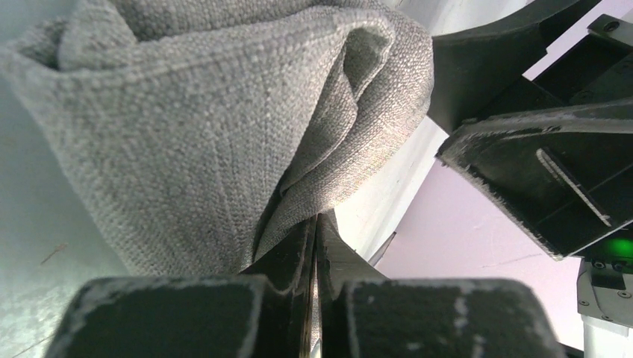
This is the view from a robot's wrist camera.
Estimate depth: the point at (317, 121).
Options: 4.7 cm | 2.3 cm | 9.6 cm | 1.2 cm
9.6 cm

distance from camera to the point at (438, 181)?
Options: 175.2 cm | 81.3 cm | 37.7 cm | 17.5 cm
81.3 cm

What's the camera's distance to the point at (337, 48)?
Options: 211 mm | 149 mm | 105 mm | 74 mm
74 mm

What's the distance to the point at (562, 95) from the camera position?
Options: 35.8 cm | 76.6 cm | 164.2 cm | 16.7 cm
16.7 cm

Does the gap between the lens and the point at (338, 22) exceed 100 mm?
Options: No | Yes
No

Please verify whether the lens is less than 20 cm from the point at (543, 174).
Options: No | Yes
Yes

